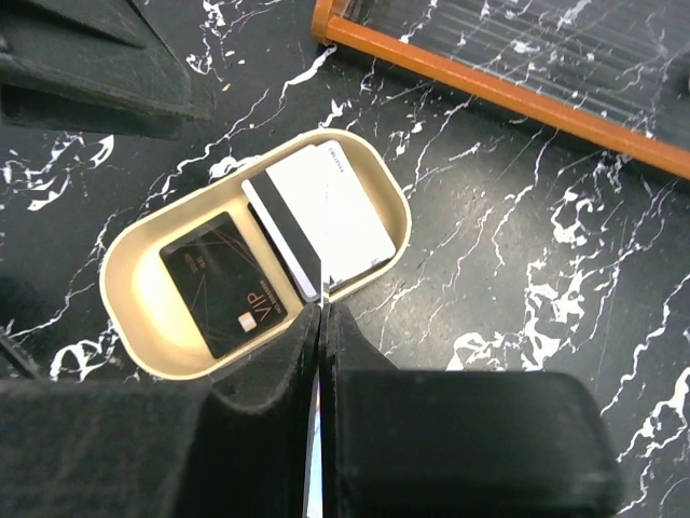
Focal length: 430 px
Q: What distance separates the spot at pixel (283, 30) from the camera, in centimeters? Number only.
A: 32.7
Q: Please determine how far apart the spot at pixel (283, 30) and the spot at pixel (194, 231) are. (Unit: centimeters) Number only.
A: 17.2
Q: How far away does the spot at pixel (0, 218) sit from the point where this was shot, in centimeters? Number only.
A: 29.8
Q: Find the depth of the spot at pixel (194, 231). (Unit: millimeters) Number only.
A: 290
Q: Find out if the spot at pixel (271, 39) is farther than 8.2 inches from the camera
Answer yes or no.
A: yes
